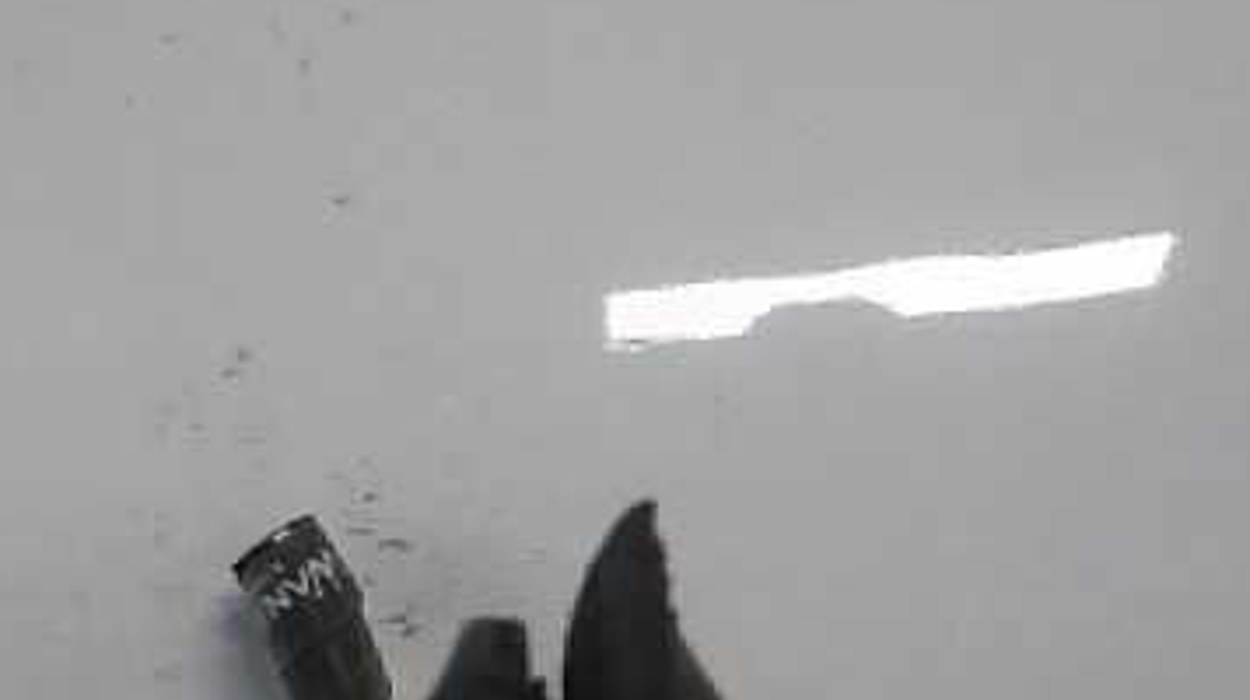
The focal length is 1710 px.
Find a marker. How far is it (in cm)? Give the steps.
Pixel: (299, 579)
Edges: (284, 677), (368, 641)
Apparent size = √((368 − 284)² + (677 − 641)²) = 91 px
Actual size ≈ 1.7 cm
Distance = focal length × actual size / apparent size = 1710 × 1.7 / 91 = 31.9 cm
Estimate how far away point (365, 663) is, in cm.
33.9
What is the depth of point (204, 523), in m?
0.363
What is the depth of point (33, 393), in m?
0.362
